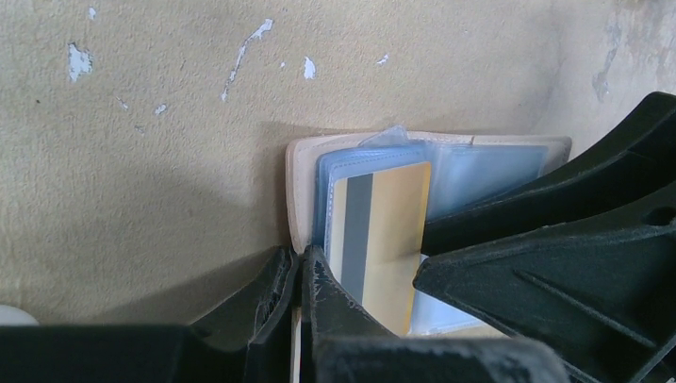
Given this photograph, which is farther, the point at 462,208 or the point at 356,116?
the point at 462,208

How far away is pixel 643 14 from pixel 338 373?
16.45 inches

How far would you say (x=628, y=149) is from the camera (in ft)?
0.534

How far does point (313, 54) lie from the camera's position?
0.462 feet

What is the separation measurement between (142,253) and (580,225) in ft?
0.470

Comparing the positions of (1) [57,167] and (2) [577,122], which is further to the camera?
(2) [577,122]

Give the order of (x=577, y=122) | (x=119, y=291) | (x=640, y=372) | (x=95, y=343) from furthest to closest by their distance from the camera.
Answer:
(x=577, y=122), (x=640, y=372), (x=119, y=291), (x=95, y=343)

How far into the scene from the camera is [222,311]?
0.084m

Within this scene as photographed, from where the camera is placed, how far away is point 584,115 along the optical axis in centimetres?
30.2

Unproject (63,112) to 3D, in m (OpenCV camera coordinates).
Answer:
(-0.068, -0.020, 0.097)

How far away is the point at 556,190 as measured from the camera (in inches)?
6.73

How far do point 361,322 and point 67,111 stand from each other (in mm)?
87

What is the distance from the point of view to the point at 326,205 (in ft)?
0.482

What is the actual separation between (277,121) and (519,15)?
0.158 meters

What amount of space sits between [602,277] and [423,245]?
0.222ft

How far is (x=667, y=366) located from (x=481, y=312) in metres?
0.064

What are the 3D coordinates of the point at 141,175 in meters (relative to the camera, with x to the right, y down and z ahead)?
(-0.056, -0.004, 0.113)

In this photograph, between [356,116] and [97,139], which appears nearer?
[97,139]

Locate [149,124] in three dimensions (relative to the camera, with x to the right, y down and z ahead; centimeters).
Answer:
(-5.3, -1.9, 11.1)

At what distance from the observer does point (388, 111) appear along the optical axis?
0.562 feet

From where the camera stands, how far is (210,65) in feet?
0.389

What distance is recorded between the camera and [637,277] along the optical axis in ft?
0.457

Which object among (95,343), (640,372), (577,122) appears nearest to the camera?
(95,343)
